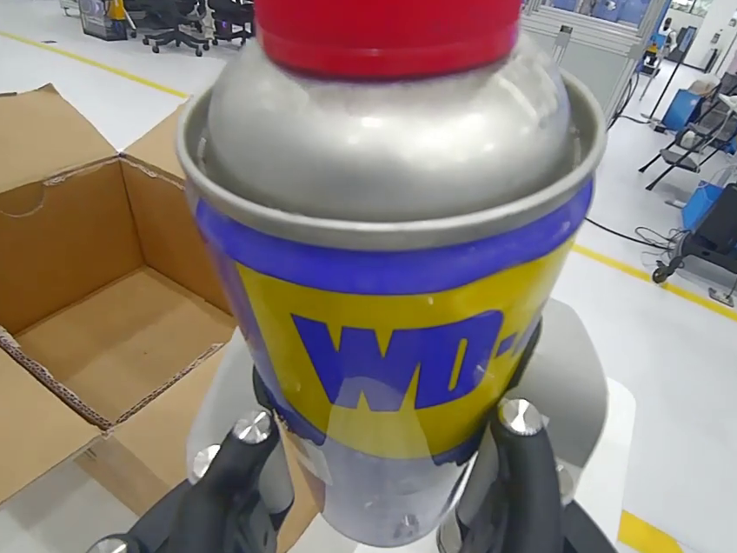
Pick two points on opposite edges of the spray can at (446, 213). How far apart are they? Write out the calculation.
Actual span ≈ 5.8 cm
Edges: (195, 213), (586, 213)
Span in the image = 586 − 195 = 391 px
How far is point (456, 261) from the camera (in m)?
0.054
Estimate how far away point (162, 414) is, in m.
0.248
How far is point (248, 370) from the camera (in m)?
0.104
